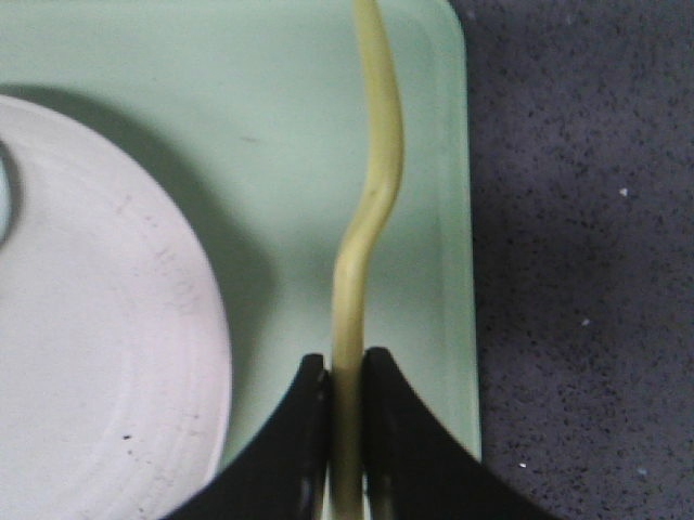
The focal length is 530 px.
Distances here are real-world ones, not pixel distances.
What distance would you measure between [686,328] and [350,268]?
6.42 inches

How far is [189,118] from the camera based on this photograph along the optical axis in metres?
0.205

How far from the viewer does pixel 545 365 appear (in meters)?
0.208

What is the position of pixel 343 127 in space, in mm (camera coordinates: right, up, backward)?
(0, 46, -206)

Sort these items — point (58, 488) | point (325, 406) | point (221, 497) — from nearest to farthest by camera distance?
point (221, 497)
point (325, 406)
point (58, 488)

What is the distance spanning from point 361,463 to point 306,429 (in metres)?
0.025

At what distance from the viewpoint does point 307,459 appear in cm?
7.5

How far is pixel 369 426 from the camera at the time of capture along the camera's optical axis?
94 millimetres

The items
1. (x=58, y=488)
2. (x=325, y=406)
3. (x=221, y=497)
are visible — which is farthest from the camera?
(x=58, y=488)

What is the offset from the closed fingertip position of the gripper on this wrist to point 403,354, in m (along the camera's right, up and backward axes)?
(0.020, -0.009, -0.088)

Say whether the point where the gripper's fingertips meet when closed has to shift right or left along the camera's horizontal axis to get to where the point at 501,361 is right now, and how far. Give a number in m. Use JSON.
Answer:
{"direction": "right", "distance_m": 0.058}

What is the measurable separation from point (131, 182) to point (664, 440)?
0.220 metres

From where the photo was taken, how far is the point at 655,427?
0.208 meters

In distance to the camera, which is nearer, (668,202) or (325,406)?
(325,406)

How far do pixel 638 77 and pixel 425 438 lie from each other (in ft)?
0.634

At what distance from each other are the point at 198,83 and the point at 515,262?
0.140 meters

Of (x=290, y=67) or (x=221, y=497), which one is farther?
(x=290, y=67)

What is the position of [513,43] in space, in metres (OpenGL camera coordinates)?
(0.067, 0.080, -0.212)

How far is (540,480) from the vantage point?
0.677 feet

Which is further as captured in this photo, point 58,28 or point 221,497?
point 58,28

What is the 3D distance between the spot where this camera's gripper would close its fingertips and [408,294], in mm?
92

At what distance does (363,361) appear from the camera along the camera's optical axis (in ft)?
0.356

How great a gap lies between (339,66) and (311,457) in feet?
0.541

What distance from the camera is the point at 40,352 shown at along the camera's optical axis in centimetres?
19.9

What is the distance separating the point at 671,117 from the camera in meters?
0.211

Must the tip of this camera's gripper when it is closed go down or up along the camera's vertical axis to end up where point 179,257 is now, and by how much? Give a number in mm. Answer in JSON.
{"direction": "up", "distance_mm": 28}

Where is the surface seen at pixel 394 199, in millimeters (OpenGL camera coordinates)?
(12, 11, -124)
